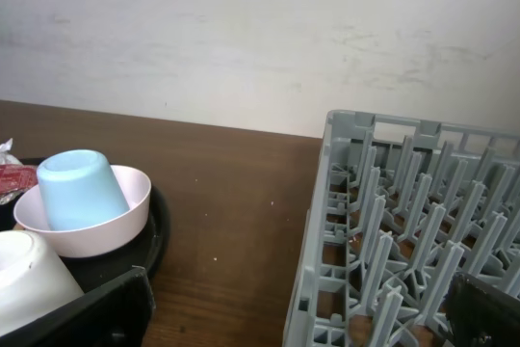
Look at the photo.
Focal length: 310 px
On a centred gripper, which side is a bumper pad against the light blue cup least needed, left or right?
Right

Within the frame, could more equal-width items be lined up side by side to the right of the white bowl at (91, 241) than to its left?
Yes

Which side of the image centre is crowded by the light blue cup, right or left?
Left

